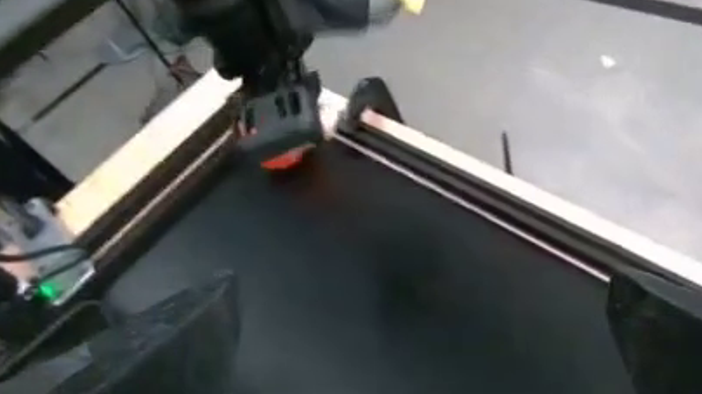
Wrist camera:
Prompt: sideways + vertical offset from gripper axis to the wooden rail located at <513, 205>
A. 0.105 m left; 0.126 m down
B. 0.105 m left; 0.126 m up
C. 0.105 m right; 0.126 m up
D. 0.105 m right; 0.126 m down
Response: D

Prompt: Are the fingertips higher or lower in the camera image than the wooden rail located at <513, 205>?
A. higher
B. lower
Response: B

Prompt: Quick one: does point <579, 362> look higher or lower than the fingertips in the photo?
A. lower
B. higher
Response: A

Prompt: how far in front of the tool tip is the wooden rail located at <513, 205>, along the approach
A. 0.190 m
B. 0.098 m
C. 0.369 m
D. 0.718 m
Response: C

